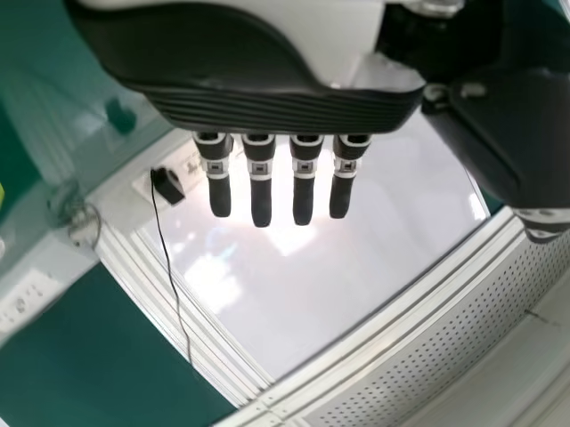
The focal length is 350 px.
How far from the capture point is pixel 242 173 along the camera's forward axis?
566 mm

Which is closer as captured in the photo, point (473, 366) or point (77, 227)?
point (77, 227)

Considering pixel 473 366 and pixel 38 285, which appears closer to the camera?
pixel 38 285

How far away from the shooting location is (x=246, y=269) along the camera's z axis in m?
0.609

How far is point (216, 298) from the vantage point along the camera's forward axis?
0.607 metres

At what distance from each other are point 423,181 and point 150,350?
63.0 centimetres

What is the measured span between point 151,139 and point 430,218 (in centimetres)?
53.3

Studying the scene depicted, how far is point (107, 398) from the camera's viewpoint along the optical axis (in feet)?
1.946

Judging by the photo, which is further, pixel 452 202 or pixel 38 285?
pixel 452 202

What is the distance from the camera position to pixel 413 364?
27.28 inches

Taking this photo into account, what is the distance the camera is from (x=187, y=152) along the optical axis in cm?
49.0

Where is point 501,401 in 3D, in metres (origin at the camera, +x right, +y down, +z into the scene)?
(0.476, 0.452, 0.617)

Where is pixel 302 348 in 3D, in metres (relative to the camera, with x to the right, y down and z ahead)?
(0.018, 0.289, 0.653)

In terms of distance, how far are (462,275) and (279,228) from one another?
41.2 centimetres

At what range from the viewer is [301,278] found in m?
0.632

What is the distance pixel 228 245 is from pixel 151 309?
0.192 metres

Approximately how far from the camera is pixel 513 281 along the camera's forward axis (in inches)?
28.21

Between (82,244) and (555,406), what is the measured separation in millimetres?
987

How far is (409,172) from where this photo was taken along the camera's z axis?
0.636 m

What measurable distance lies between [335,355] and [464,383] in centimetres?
37.3

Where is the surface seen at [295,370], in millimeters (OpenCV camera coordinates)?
(4, 340, 653)
